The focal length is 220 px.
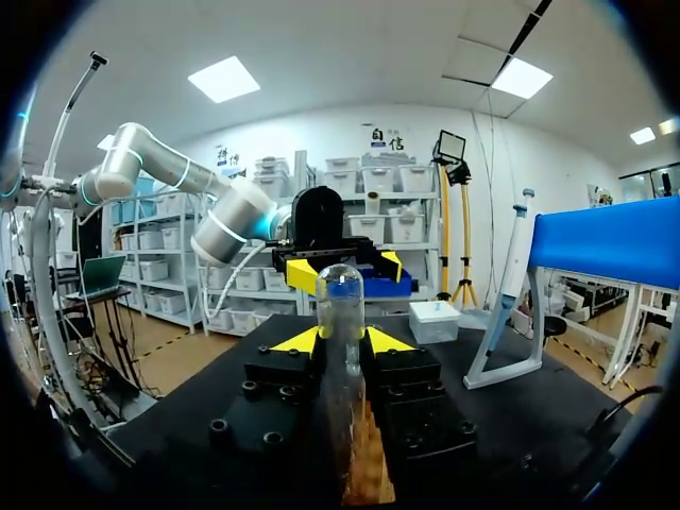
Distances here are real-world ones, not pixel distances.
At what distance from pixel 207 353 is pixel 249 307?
66.3 centimetres

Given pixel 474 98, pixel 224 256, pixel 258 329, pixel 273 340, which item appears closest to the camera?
pixel 224 256

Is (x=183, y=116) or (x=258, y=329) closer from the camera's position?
(x=258, y=329)

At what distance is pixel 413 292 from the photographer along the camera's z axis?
1837 millimetres

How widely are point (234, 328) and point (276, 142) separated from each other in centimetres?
214.9

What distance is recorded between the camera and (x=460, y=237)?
2.188 meters

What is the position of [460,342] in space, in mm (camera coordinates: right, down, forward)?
(265, 214, 430)

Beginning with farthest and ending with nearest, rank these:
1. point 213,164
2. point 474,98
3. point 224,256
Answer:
point 213,164 → point 474,98 → point 224,256

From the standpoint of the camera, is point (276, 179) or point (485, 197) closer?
point (276, 179)

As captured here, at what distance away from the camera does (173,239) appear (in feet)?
6.541

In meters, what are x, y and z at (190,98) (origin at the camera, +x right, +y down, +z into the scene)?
(-1.743, -1.708, 1.650)

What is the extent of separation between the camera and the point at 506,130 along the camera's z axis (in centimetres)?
210.8

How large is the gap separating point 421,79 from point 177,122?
305.9cm

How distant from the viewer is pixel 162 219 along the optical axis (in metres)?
2.142

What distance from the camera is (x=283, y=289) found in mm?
1952

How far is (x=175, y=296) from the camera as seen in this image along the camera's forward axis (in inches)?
87.88

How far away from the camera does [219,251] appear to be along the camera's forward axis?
1.207 ft

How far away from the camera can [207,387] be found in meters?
0.275

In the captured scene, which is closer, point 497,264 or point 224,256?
point 224,256

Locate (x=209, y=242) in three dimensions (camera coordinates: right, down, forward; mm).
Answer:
(-245, -11, 356)

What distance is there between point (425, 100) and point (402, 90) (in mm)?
347

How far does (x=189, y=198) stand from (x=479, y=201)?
331.1 centimetres

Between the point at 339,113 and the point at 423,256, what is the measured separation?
1919mm
